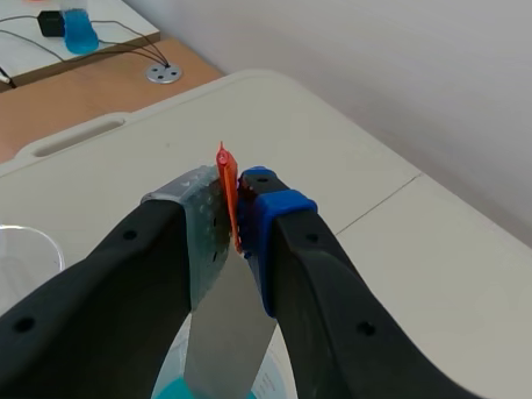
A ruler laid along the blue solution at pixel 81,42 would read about 8.9 cm.
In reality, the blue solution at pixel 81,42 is 5.6 cm wide.
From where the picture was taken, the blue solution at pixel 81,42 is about 95.9 cm away.
